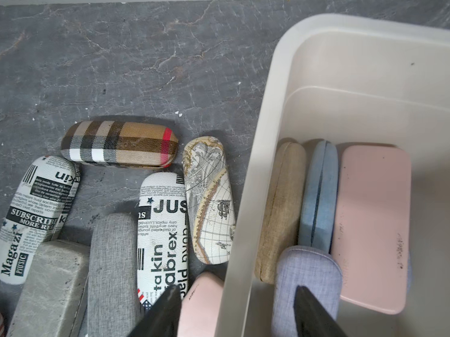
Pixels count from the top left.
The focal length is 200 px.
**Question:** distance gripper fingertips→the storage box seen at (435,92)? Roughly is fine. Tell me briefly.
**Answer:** Around 200 mm to the storage box seen at (435,92).

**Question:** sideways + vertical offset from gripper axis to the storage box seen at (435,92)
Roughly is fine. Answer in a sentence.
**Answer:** To center the storage box seen at (435,92) on the tool axis, the gripper moves 151 mm to the right and 74 mm up.

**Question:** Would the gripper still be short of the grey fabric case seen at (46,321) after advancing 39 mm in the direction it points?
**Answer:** Yep

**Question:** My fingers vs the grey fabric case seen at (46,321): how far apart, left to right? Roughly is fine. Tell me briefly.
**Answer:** 224 mm to the left, roughly.

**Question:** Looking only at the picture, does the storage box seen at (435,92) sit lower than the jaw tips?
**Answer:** Nope.

